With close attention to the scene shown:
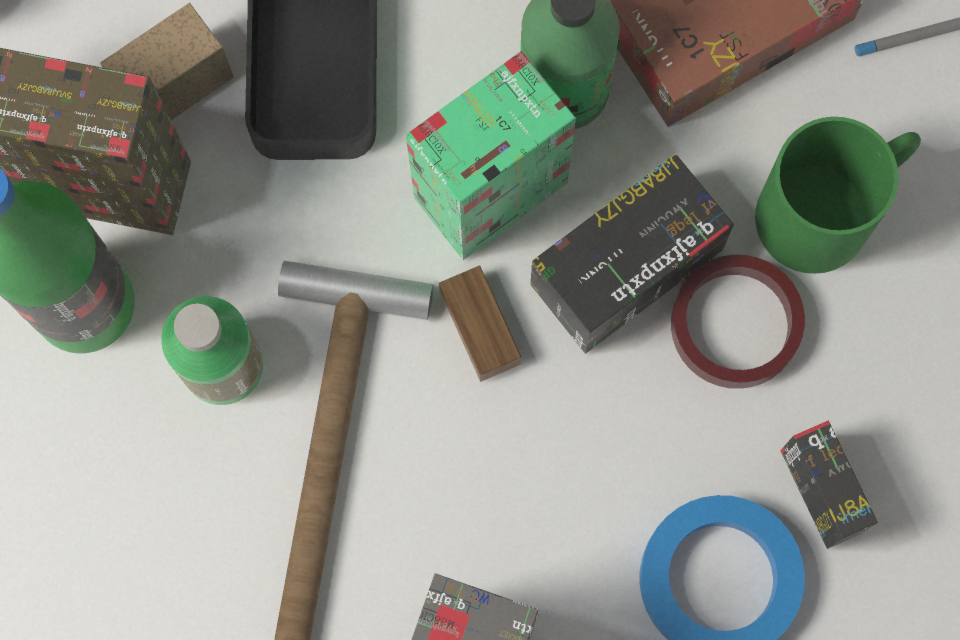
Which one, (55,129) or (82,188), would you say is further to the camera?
(82,188)

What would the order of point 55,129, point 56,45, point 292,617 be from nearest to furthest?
point 55,129, point 292,617, point 56,45

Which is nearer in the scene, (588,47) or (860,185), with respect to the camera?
(588,47)

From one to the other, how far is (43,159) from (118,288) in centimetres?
11.5

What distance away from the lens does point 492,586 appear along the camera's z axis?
144.5cm

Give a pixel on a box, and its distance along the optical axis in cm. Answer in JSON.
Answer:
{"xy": [491, 155], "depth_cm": 135.4}

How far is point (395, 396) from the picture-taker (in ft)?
4.84

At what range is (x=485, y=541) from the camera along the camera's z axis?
1.45 m

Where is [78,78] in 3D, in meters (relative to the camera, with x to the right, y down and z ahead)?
(-0.263, -0.158, 1.330)

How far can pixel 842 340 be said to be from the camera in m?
1.48

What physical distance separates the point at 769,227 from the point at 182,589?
1.616ft

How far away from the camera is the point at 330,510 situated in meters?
1.44

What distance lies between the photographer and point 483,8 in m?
1.54

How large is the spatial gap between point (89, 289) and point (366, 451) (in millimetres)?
239

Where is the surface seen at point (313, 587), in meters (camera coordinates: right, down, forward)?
(-0.117, 0.187, 1.425)

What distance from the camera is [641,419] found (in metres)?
1.47

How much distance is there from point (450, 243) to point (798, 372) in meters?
0.27

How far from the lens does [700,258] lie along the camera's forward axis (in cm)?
145.9
